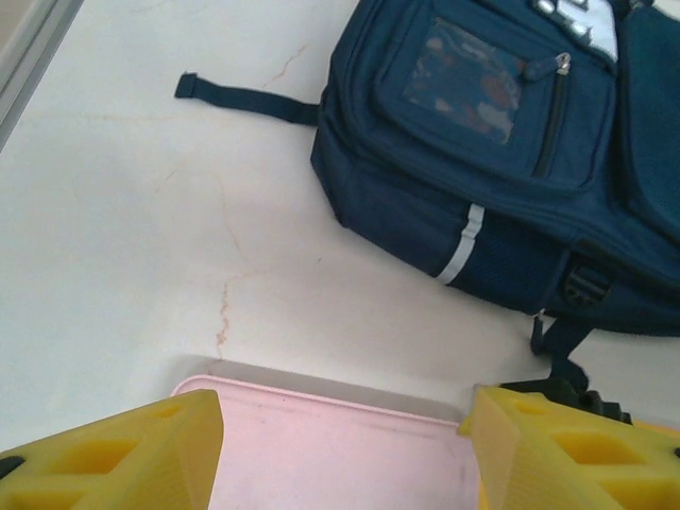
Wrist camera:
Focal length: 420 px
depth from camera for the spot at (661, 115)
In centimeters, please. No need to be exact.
30 centimeters
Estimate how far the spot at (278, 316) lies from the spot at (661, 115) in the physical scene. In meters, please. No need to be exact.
0.32 meters
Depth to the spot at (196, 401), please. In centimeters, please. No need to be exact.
8 centimeters
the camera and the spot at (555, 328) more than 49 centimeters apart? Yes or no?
No
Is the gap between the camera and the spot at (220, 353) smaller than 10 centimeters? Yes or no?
No
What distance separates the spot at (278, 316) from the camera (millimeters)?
308 millimeters
